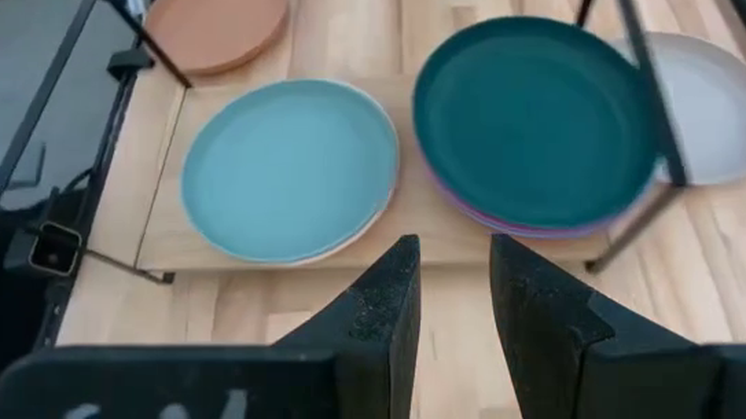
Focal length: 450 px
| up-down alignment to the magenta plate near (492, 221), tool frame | 92 millimeters down |
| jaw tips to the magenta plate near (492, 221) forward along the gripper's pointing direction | 201 millimeters |
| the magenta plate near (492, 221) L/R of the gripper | Right |
